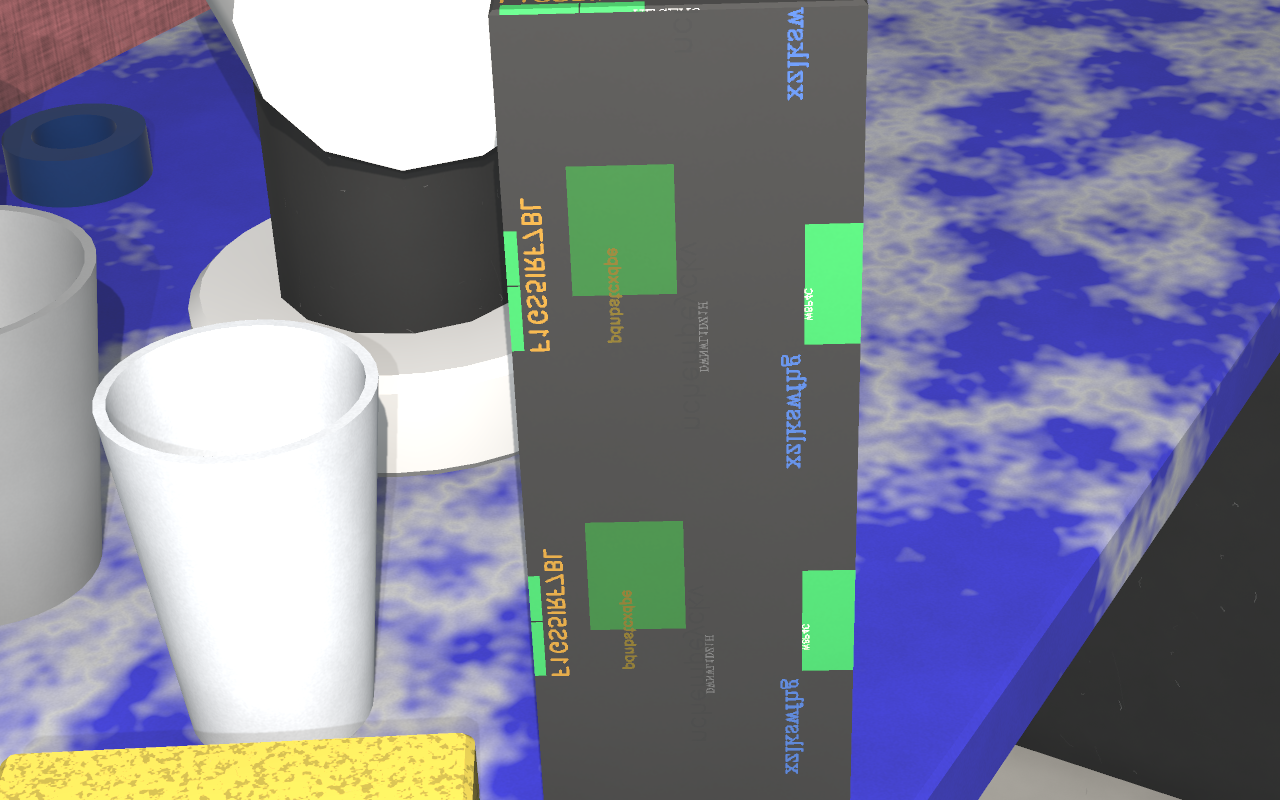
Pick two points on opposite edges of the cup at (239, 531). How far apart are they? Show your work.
Physical size ≈ 5.7 cm
Endpoints: (132, 537), (376, 525)
Size in the image = √((376 − 132)² + (537 − 525)²) = 244 px
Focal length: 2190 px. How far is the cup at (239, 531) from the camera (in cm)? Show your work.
Distance from the camera = focal length × physical size ÷ size in the image = 2190 × 5.7 ÷ 244 = 51.2 cm
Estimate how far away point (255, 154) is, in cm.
85.7
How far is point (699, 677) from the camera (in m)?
0.488
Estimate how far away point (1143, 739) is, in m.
1.574
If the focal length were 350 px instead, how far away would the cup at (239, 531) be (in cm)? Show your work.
Distance from the camera = focal length × physical size ÷ size in the image = 350 × 5.7 ÷ 244 = 8.2 cm
